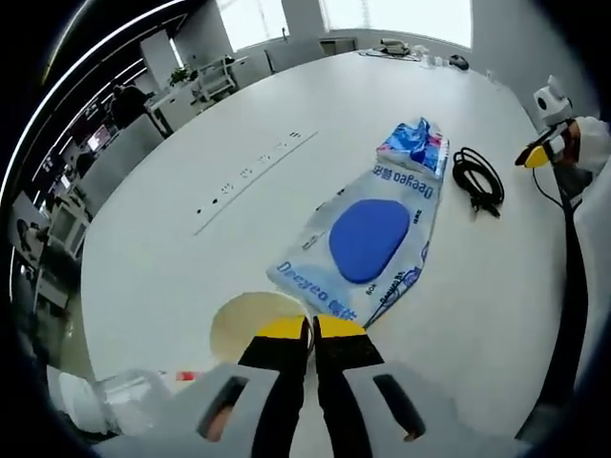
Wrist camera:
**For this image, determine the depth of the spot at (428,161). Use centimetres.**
around 26.3 cm

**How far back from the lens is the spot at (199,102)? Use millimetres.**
around 2173 mm

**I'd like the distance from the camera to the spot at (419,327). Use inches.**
around 6.2 in

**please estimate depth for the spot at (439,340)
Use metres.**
around 0.144 m

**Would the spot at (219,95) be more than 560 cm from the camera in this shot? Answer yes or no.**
no

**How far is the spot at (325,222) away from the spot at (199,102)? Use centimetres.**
around 311.3 cm

